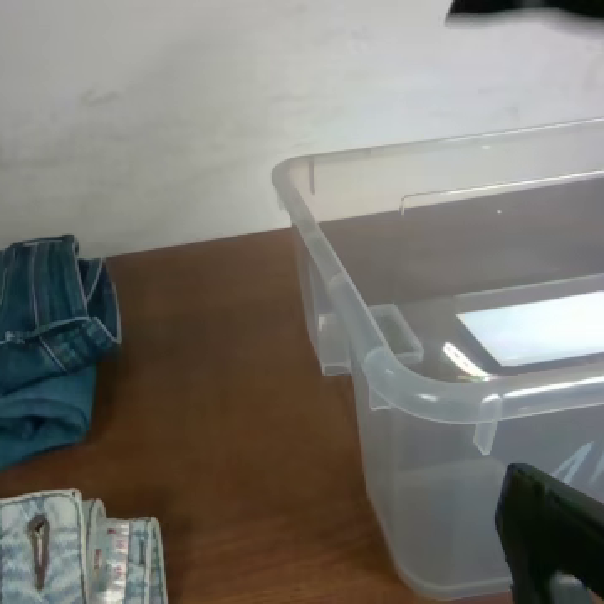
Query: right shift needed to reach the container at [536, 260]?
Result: yes
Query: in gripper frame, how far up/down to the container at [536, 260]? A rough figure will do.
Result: down: 9 cm
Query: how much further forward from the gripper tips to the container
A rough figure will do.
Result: roughly 34 cm
